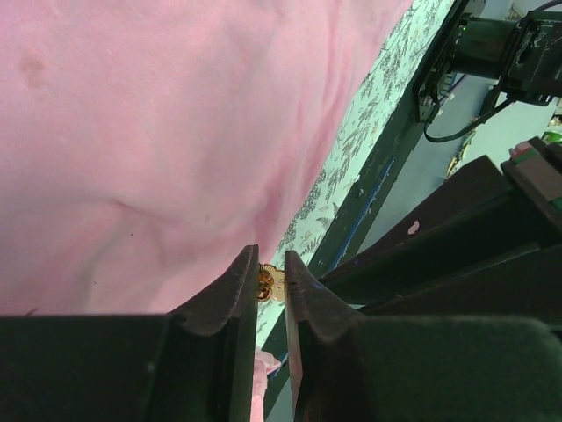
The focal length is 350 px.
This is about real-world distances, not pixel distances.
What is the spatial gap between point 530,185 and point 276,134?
0.14m

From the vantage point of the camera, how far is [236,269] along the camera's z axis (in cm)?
11.5

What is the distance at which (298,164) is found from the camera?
24.5 cm

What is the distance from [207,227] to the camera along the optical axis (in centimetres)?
19.7

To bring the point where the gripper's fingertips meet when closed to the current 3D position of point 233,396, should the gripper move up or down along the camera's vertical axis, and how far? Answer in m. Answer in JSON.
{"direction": "down", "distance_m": 0.017}

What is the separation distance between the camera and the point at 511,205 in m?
0.12

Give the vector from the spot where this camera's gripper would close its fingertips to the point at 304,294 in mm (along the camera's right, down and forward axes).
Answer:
(10, 3, -56)

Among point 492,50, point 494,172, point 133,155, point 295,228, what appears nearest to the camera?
point 494,172

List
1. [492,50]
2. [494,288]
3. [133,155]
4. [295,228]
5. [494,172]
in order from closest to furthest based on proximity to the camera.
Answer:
[494,288] < [494,172] < [133,155] < [295,228] < [492,50]

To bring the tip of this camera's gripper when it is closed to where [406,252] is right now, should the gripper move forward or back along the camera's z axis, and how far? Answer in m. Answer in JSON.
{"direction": "back", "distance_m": 0.019}

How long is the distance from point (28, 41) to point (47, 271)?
0.08 m

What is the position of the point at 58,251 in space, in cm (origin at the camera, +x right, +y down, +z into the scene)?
(-8.3, 1.4, 13.2)

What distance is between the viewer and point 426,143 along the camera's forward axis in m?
0.53

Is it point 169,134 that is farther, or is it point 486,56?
point 486,56

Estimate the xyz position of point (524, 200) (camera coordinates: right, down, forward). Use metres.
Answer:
(0.083, -0.004, 0.113)

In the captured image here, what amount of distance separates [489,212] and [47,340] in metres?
0.13

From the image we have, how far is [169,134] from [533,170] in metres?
0.14

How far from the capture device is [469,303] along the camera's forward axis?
3.88 inches

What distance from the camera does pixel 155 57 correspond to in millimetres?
132

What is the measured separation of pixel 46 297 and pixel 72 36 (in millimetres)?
97

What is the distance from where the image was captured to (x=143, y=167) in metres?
0.15

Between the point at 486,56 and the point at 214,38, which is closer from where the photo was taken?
the point at 214,38

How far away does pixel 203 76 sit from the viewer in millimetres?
153

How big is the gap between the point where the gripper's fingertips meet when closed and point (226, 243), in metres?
0.07

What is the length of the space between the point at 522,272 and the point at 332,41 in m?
0.18

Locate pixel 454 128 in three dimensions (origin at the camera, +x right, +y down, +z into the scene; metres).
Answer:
(0.344, -0.163, 0.652)
